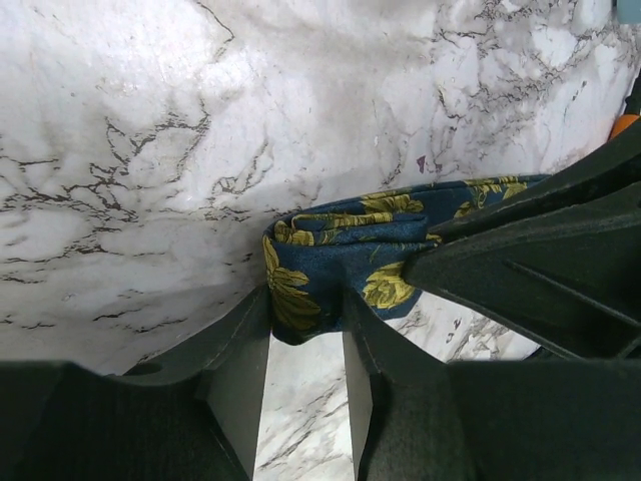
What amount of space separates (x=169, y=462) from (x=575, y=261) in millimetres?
136

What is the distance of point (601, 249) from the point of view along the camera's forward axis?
0.131m

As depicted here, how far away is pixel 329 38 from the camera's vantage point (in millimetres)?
148

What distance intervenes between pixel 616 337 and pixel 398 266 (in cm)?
8.1

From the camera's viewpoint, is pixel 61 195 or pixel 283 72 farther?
pixel 283 72

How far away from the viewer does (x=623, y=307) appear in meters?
0.135

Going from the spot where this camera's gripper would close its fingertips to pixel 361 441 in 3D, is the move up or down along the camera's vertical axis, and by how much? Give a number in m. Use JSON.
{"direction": "down", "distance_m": 0.027}

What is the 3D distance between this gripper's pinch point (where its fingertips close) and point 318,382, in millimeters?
71

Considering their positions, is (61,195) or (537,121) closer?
(61,195)

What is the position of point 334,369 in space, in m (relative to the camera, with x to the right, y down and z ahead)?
(0.005, 0.064, 0.204)

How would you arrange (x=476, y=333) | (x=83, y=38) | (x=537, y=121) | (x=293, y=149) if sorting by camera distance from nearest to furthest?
(x=83, y=38), (x=293, y=149), (x=537, y=121), (x=476, y=333)

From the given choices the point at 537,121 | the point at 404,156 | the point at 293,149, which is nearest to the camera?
the point at 293,149

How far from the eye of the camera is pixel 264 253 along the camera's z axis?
0.460 feet

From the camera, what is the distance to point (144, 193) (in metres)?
0.119

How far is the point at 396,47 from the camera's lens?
0.172m

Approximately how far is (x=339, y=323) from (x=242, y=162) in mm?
68

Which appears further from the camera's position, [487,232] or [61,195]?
[487,232]

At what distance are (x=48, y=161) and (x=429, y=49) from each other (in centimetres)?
16.6

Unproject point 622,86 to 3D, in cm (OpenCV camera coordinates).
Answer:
(30.6, -16.2, 39.8)

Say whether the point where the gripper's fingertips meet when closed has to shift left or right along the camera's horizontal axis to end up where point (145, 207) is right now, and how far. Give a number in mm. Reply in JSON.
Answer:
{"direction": "left", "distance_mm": 48}

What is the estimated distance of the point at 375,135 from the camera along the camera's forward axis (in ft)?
0.584

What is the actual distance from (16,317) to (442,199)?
18.1 cm

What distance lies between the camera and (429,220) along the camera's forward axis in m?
0.199

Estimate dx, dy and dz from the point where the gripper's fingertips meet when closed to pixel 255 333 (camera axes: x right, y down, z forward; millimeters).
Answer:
(-14, 8, -29)

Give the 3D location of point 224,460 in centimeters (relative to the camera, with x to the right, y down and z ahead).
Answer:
(-2.2, 4.7, 8.6)

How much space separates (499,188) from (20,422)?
0.256 metres

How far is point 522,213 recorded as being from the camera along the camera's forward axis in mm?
150
